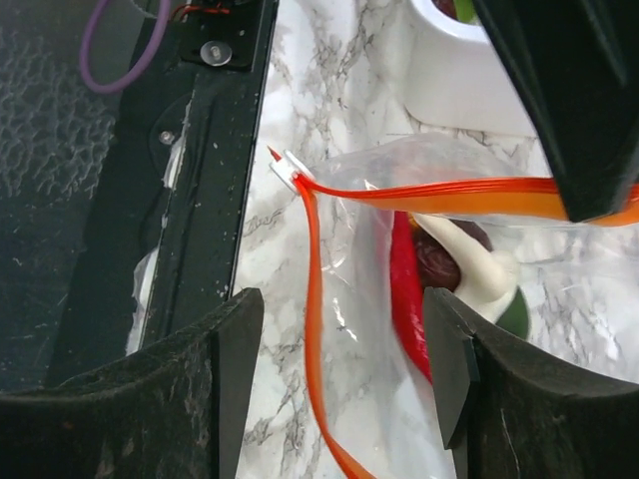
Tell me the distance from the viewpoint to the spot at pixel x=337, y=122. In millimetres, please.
Around 423 millimetres.
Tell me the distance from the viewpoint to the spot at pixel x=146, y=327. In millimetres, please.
Around 356 millimetres.
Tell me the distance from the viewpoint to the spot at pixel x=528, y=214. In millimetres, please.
Around 127 millimetres.
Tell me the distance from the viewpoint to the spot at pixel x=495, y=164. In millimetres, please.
Around 413 millimetres.
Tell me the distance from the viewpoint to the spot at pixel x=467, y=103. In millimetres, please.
Around 368 millimetres.
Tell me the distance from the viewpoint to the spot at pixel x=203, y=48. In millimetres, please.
Around 439 millimetres.
